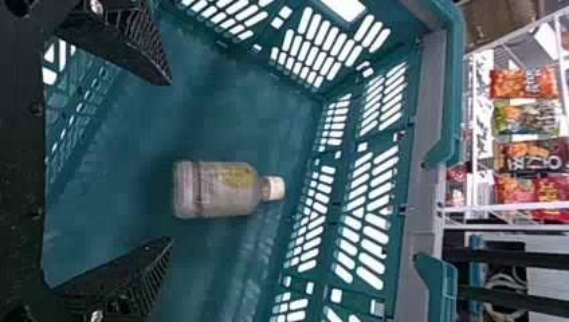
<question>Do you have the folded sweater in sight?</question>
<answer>No</answer>
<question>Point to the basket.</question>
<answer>220,108</answer>
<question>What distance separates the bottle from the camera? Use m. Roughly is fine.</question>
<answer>0.34</answer>
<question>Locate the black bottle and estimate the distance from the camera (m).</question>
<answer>Black bottle not visible</answer>
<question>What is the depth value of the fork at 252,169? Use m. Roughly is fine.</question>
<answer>No fork in this image</answer>
